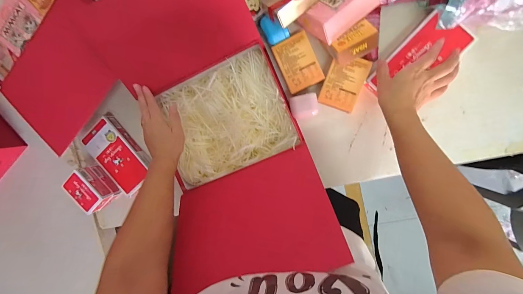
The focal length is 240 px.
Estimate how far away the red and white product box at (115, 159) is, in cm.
55.8
